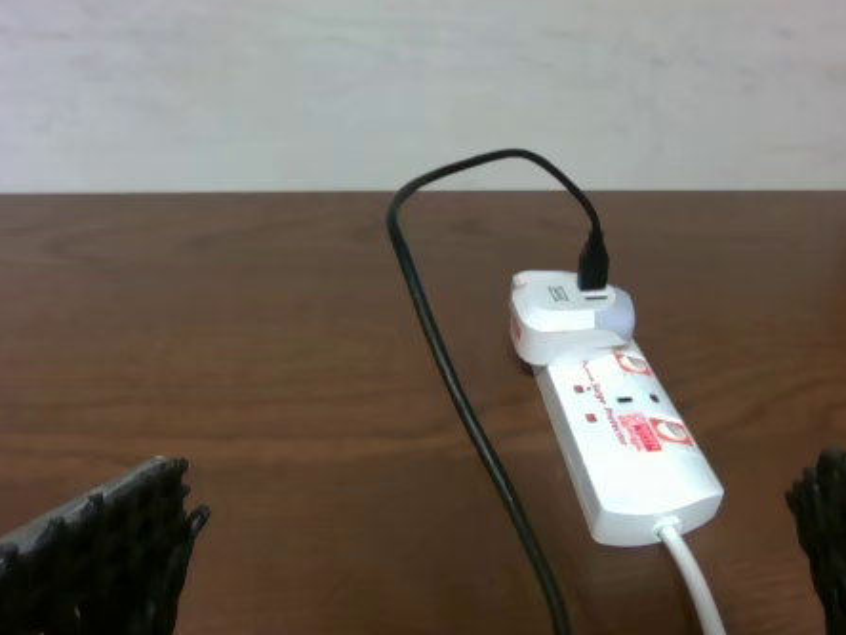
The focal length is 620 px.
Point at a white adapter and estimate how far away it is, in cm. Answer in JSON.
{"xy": [557, 311], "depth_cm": 34.3}
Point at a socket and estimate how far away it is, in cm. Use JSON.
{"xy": [627, 433], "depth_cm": 30.4}
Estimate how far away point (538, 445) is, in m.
0.325
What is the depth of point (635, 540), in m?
0.275
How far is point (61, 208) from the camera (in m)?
0.546
